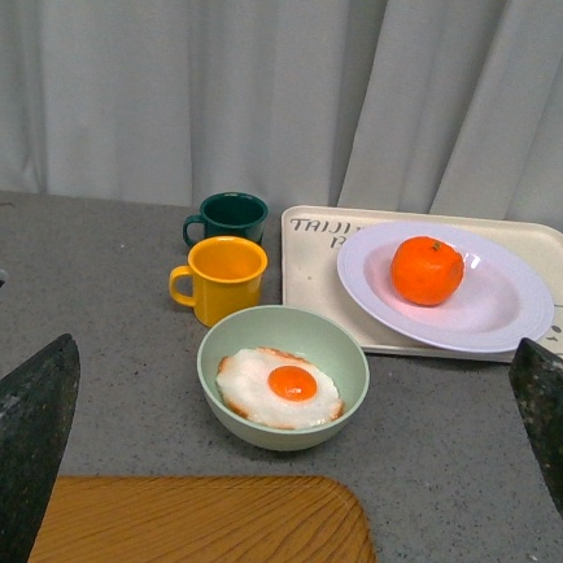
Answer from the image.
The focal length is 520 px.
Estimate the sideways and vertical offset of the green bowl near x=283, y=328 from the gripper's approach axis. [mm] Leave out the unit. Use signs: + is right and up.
27, -221
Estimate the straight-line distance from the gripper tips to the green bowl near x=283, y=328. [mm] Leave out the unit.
370
